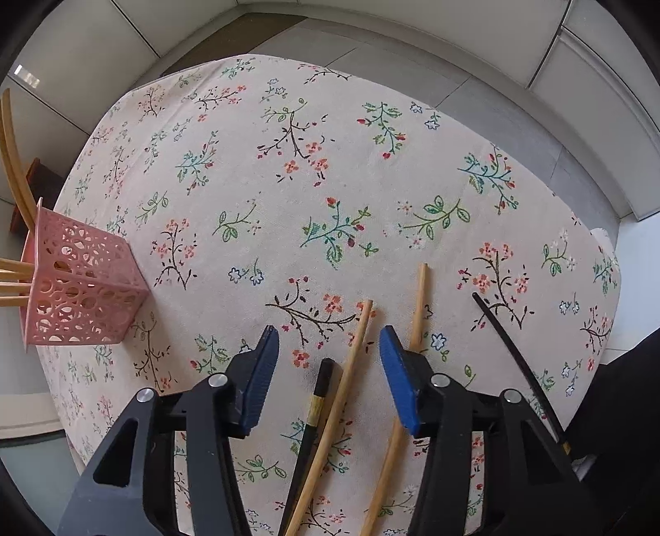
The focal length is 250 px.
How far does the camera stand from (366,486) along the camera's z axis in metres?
0.118

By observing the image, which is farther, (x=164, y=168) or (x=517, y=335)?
(x=164, y=168)

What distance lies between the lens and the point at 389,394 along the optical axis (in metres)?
0.127

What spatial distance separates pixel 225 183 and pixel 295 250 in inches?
2.96

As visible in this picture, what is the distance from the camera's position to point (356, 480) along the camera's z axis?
0.392 feet

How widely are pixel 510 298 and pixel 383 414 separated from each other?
0.102 meters

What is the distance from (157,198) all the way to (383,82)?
21.38 inches

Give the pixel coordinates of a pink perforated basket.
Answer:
(78,285)

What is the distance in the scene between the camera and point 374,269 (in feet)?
0.456

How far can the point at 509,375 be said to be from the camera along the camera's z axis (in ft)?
0.383

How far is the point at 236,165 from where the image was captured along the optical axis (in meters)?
0.164

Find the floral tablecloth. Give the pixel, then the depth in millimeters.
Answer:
[289,173], 156 millimeters

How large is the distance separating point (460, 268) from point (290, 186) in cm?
11.5

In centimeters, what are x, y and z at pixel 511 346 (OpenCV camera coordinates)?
(10.8, 4.5, 11.8)

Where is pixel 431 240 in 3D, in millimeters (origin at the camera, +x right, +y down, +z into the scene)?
(58, -17, 137)

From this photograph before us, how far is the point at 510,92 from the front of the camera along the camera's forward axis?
0.385 metres

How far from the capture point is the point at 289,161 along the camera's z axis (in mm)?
158

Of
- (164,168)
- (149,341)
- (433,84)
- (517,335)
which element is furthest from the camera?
(433,84)

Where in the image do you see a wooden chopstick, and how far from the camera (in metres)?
(334,417), 0.125 metres

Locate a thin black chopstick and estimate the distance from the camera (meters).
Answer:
(512, 351), 0.118 meters

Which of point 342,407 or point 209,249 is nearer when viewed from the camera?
point 342,407
